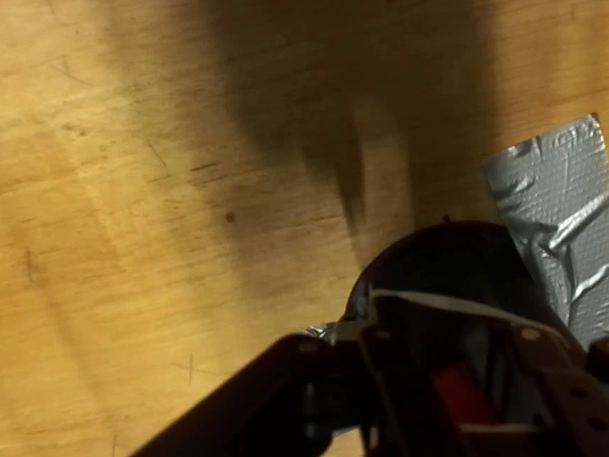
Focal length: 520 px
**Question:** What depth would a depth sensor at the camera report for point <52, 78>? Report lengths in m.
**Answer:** 0.198

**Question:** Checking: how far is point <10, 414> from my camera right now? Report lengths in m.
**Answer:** 0.271

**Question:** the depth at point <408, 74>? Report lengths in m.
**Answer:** 0.196

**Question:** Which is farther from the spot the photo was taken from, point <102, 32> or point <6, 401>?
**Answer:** point <6, 401>

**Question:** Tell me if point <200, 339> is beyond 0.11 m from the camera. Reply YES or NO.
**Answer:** YES

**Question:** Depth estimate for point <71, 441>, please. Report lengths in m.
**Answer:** 0.279

